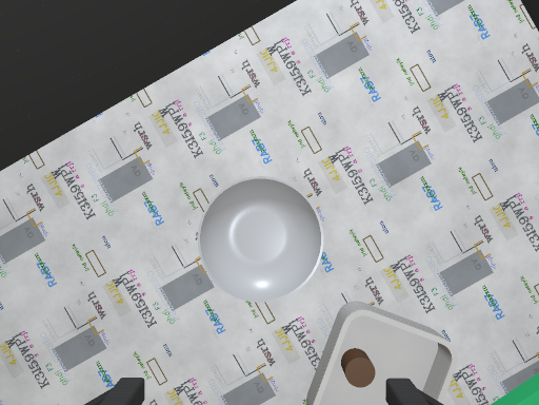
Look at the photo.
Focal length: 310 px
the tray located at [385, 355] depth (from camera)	404 millimeters
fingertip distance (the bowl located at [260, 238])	314 millimeters
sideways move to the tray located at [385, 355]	right 153 millimeters
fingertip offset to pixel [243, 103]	left 30 millimeters, up 174 millimeters, forward 321 millimeters
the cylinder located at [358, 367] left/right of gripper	right
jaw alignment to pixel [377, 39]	right 143 millimeters, up 256 millimeters
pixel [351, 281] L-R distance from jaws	right 109 millimeters
